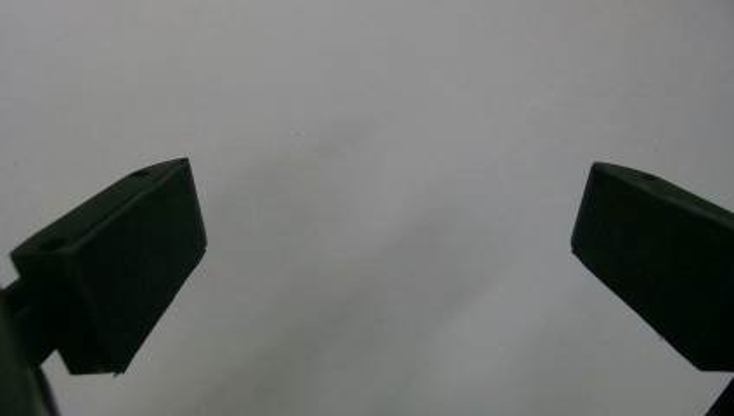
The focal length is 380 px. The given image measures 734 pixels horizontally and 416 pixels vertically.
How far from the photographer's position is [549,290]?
0.164 metres

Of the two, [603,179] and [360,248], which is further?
[360,248]

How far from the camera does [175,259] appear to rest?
7.9cm

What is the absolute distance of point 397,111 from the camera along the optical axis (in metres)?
0.210

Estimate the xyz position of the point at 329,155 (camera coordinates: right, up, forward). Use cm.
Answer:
(-1.8, 2.7, 19.3)

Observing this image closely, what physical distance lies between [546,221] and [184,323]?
0.167 meters

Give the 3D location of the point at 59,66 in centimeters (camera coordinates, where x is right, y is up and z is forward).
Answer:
(-17.4, 8.0, 21.2)

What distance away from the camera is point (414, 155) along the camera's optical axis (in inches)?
7.72

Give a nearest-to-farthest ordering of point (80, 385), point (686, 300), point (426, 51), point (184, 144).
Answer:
point (686, 300)
point (80, 385)
point (184, 144)
point (426, 51)

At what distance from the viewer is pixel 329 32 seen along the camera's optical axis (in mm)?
241

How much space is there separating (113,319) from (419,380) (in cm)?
11.3

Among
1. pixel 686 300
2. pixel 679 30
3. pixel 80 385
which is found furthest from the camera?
pixel 679 30

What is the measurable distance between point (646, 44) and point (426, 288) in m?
0.238

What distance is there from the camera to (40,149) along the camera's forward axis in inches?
7.18

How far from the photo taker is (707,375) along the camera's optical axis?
0.500ft

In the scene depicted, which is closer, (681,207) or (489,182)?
(681,207)

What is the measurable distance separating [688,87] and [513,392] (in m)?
0.225

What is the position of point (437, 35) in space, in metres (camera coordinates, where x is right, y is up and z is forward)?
(0.047, 0.113, 0.245)

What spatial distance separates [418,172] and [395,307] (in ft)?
0.230

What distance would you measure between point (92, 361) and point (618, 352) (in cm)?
17.9

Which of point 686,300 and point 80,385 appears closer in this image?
point 686,300

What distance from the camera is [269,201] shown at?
177 mm

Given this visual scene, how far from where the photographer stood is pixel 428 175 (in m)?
0.190
